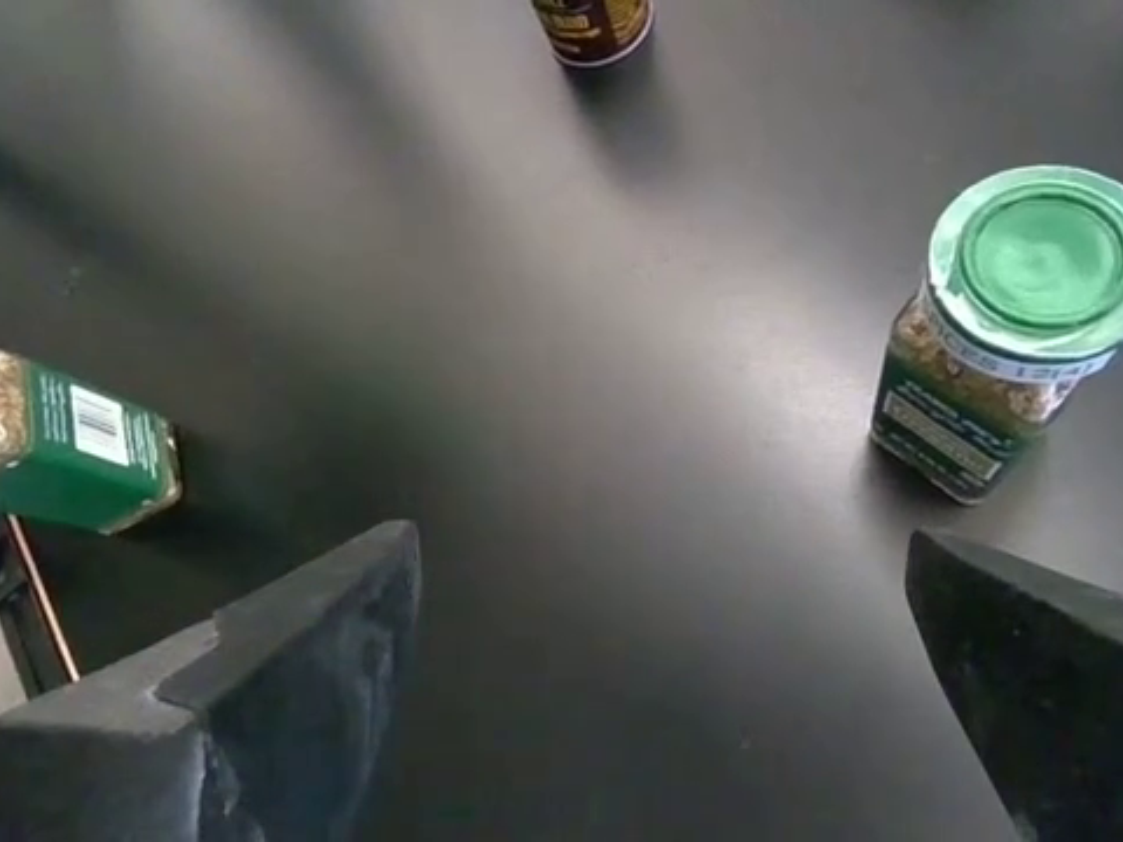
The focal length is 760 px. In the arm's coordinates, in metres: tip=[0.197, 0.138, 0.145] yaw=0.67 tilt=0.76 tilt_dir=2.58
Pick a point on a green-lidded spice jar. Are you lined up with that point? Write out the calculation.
Green-lidded spice jar: pixel (1051, 258)
Going straight down, the gripper lands at: (767, 635)
Offset right in the picture: about 0.071 m
Offset up in the picture: about 0.064 m
Picture right, in the arm's axes = (cos(yaw), sin(yaw)) = (cos(0.67), sin(0.67)) = (0.784, 0.621)
Picture up, in the arm's axes = (-sin(yaw), cos(yaw)) = (-0.621, 0.784)
Move = offset right * picture right + offset up * picture up = 0.071 * (0.784, 0.621) + 0.064 * (-0.621, 0.784) = (0.016, 0.094) m
New position = tip + move = (0.197, 0.138) + (0.016, 0.094) = (0.213, 0.232) m
Length of the move = sqrt(0.016^2 + 0.094^2) = 0.095 m
Lined up (within 0.02 m)? 0.095 >= 0.02, so no
